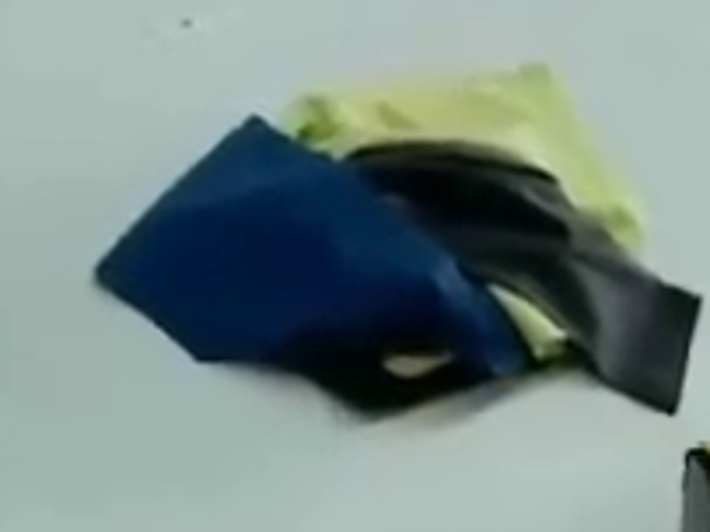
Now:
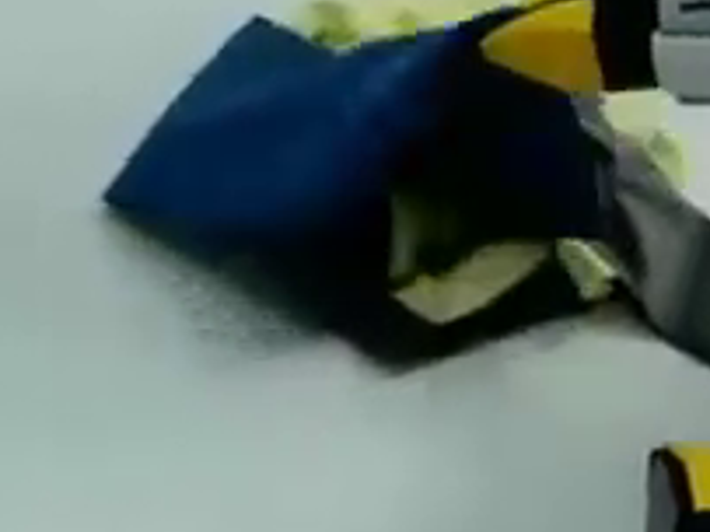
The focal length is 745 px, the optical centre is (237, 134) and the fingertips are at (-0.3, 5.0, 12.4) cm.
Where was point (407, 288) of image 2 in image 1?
[374, 350]
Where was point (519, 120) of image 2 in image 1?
[481, 202]
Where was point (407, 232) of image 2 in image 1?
[375, 302]
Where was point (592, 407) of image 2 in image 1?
[547, 451]
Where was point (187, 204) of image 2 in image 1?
[174, 280]
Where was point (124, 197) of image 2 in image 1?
[114, 273]
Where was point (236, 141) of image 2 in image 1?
[223, 224]
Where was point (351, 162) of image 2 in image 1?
[326, 243]
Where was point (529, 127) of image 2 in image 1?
[490, 208]
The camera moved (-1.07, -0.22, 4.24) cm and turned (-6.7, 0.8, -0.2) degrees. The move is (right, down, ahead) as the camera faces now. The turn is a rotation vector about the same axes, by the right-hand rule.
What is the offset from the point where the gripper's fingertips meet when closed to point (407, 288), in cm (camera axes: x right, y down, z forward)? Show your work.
Same point in image 1: (374, 350)
Lens distortion: small
Without the rotation = (374, 350) rotated by (6.7, -0.8, 0.2) degrees = (359, 258)
Disparity in x = 359 - 407 = -48 px
Pixels from centre = 359 - 237 = 122 px
Depth = (focal length * move right - pixels from centre * move ahead) / disparity = (745 * (-1.07) - 122 * 4.24) / (-48) = (-797.15 - 517.28) / (-48) = -1314.43 / (-48) = 27.4 cm
Right of the camera ≈ 6.4 cm
Down from the camera ≈ 5.9 cm
Offset = (right, down, depth) - fingertips = (6.4, 5.9, 27.4) - (-0.3, 5.0, 12.4) = (6.7, 0.9, 15.0) cm
Would the fingertips close on that exact spot? no
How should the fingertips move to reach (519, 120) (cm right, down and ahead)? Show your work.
Same point in image 1: (481, 202)
Lens distortion: too large to triangulate
Depth by eye ≈ 28.8 cm
Right of the camera ≈ 11.5 cm
Down from the camera ≈ -0.5 cm
Offset = (right, down, depth) - fingertips = (11.5, -0.5, 28.8) - (-0.3, 5.0, 12.4) = (11.8, -5.5, 16.4) cm
Would the fingertips close on that exact spot? no
